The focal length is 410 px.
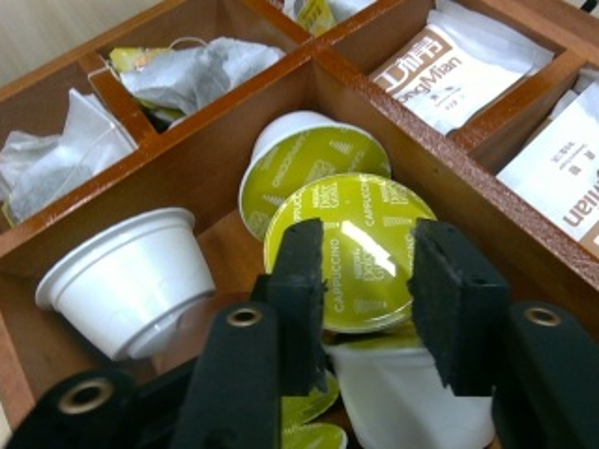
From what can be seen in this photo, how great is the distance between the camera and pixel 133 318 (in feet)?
0.390

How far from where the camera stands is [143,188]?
13.5cm

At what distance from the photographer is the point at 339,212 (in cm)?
12.0

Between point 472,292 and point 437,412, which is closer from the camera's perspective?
point 472,292

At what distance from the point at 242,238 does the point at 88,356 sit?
65mm

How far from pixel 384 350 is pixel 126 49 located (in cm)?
15.0

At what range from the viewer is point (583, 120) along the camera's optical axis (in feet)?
0.398

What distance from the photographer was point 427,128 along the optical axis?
0.119m

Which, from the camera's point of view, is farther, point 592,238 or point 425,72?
point 425,72

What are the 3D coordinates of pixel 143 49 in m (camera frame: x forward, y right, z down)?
(0.167, -0.062, -0.070)

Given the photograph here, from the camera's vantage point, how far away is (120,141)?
14.2cm

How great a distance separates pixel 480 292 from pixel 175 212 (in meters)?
0.099

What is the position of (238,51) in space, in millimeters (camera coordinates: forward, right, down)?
(157, -23, -66)

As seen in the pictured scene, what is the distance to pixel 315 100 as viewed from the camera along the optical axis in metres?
0.151

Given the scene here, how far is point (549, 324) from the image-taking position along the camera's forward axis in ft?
0.198

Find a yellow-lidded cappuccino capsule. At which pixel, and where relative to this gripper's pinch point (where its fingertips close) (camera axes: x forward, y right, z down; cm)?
(349, 247), offset (0.2, -0.4, 0.0)

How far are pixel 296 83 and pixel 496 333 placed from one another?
0.353 feet

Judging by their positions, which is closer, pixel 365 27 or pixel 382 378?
pixel 382 378
